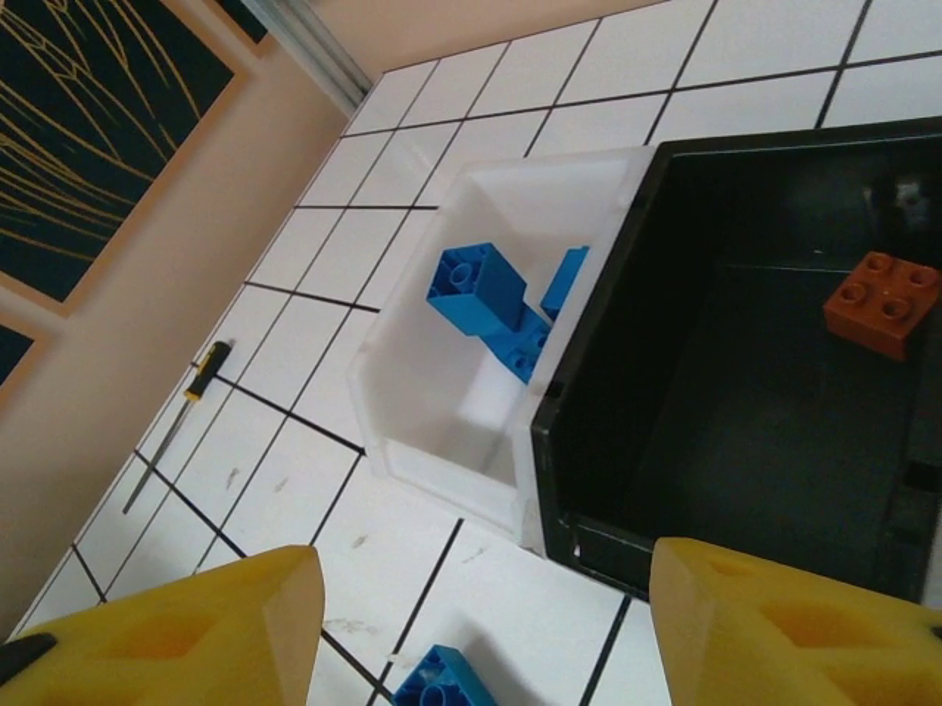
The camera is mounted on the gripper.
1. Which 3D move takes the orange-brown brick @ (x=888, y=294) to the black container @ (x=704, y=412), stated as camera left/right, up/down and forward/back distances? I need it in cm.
5.6 centimetres to the left, 4.9 centimetres down, 4.0 centimetres forward.
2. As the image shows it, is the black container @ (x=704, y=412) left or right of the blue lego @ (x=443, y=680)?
Right.
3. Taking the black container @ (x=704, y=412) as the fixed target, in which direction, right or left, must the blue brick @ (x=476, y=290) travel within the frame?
Right.
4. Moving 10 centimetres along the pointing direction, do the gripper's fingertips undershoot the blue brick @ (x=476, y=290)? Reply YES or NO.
YES.
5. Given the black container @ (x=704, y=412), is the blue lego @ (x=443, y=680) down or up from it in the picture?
Down.
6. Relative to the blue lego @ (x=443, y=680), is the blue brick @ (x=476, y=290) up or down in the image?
Up.
